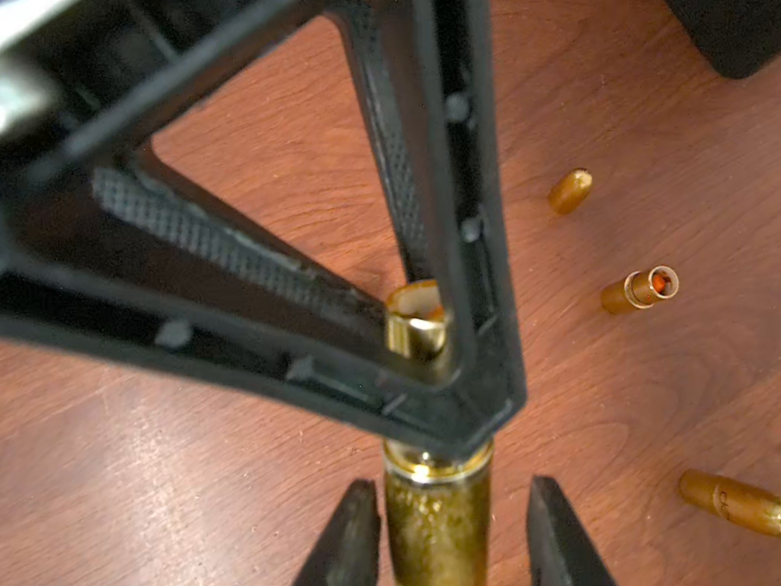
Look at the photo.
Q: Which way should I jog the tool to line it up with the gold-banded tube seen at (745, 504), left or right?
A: Right
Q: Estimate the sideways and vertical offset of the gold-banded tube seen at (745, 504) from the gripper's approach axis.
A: Right by 136 millimeters, down by 131 millimeters
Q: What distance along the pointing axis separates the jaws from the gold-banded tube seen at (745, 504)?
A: Roughly 98 millimeters
